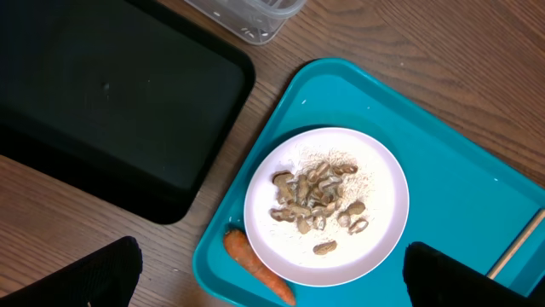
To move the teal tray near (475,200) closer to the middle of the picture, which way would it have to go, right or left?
Left

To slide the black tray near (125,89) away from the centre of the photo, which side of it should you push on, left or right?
Right

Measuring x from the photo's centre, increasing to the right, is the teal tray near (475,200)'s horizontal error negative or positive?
Positive

